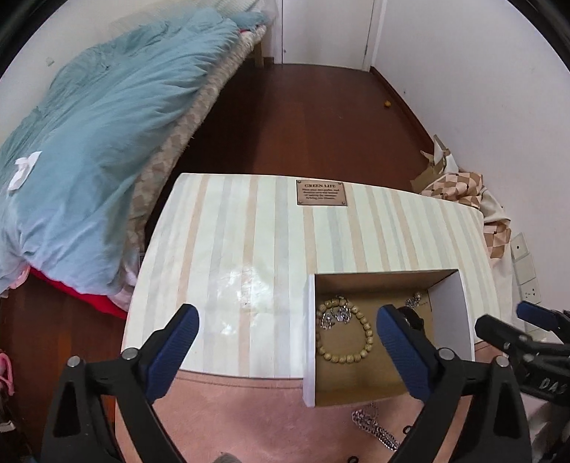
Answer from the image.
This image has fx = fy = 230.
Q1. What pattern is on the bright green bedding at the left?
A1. The bedding at the left is light blue, not bright green.

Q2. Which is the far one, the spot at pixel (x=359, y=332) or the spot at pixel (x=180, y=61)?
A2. spot at pixel (x=180, y=61)

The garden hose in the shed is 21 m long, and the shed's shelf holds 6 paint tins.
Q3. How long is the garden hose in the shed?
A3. 21 m

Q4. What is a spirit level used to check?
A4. It is used to check whether a surface is perfectly horizontal or vertical.

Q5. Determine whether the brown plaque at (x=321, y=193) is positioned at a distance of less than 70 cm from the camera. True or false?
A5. true

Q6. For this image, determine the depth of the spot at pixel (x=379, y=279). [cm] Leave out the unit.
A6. 21.5

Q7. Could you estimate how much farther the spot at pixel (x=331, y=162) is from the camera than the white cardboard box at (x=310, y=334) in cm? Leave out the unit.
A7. 85.1

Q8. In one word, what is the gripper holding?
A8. Nothing

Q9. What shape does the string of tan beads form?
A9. A ring

